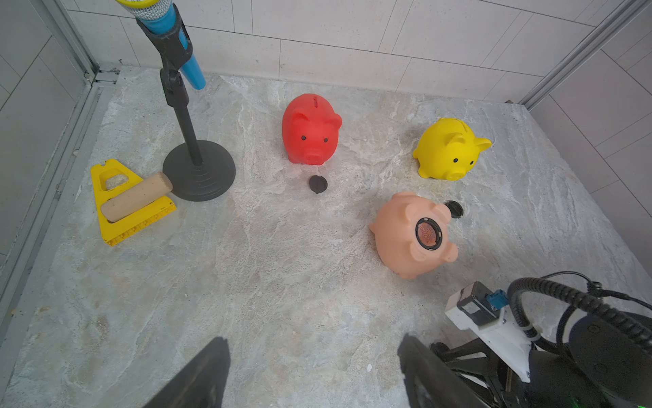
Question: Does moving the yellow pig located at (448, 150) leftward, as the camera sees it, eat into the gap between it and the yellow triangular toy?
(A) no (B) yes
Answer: (B)

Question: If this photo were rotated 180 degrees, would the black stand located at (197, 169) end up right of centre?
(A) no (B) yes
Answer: (B)

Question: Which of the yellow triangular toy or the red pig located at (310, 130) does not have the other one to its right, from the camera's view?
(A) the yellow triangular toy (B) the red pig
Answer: (B)

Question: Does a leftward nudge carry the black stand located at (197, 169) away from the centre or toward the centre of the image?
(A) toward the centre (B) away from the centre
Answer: (B)

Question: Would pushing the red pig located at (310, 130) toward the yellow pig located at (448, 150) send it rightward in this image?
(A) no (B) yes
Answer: (B)

